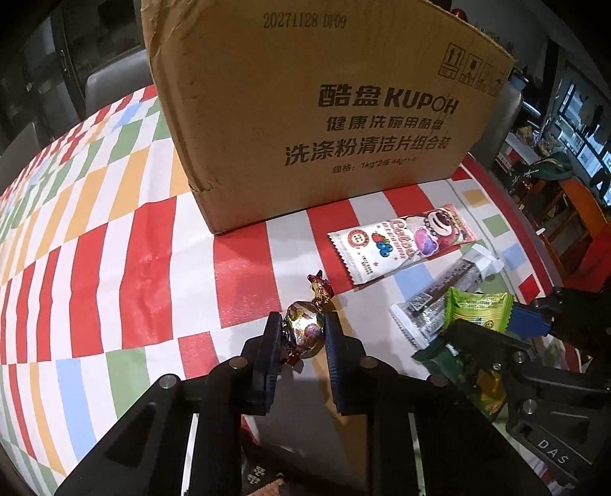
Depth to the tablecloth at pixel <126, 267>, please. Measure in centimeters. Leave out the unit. 13.8
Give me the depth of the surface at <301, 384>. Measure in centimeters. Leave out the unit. 11.3
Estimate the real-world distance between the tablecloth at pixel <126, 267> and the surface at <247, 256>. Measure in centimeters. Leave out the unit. 9.6
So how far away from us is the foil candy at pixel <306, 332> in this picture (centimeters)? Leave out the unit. 11.2
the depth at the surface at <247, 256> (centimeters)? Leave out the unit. 14.8
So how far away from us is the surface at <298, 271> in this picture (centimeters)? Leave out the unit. 14.4
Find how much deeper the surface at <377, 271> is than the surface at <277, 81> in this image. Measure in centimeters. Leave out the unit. 6.4
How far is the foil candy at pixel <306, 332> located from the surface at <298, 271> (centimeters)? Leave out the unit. 4.3
